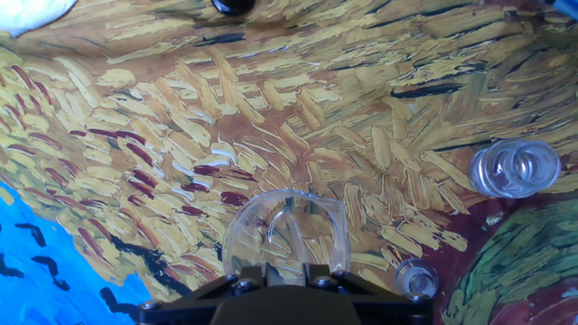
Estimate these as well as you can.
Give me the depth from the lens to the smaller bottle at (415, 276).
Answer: 35.9 cm
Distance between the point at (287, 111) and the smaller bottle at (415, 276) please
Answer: 18.8 cm
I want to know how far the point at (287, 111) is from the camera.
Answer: 38.7 cm
